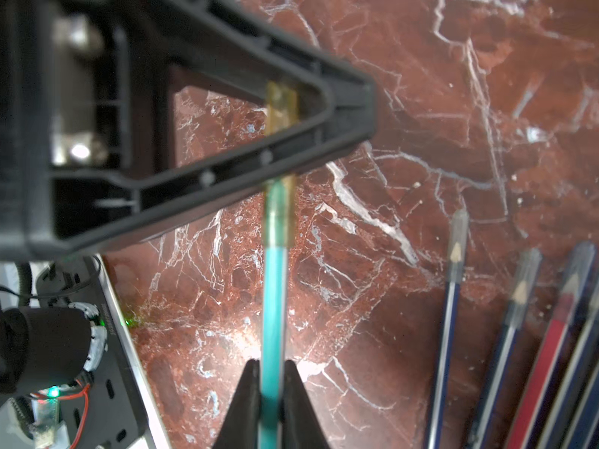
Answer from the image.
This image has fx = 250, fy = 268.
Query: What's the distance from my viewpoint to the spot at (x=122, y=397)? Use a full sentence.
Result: Measured from the camera, the spot at (x=122, y=397) is 7.6 inches away.
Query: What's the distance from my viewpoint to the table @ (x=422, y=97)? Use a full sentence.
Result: Measured from the camera, the table @ (x=422, y=97) is 8.7 inches away.
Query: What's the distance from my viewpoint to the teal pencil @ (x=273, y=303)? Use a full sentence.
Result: Measured from the camera, the teal pencil @ (x=273, y=303) is 3.0 inches away.
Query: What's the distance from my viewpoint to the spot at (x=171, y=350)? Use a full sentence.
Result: Measured from the camera, the spot at (x=171, y=350) is 8.2 inches away.
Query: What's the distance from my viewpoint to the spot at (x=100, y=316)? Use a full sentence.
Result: Measured from the camera, the spot at (x=100, y=316) is 8.6 inches away.
